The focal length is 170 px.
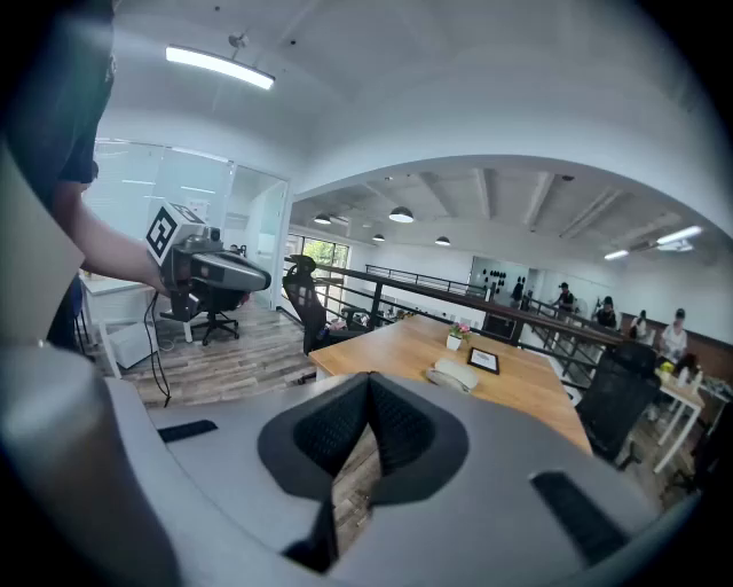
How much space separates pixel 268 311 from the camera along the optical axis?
9.657 ft

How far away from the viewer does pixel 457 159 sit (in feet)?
3.901

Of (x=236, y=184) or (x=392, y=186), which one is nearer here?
(x=236, y=184)

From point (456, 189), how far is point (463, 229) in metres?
2.033

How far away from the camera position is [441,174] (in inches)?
145.14

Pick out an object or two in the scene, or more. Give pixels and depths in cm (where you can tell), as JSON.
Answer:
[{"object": "glasses case", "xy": [455, 375]}, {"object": "railing", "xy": [458, 302], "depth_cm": 126.0}]

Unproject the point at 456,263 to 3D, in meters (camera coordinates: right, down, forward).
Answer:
(3.322, -1.024, 6.131)

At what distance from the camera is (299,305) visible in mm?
1213

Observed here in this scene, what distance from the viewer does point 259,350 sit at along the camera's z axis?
1720 millimetres

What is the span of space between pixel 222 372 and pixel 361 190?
19.126ft

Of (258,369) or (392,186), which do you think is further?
(392,186)

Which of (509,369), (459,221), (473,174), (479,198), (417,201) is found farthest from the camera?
(459,221)

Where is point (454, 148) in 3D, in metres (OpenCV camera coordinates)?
(0.727, -1.209, 1.145)

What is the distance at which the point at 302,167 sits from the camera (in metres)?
2.692

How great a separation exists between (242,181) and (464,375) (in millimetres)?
3956

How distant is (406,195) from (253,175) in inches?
168.93

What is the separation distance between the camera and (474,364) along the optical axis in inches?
26.45

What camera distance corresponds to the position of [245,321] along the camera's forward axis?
2.307 m
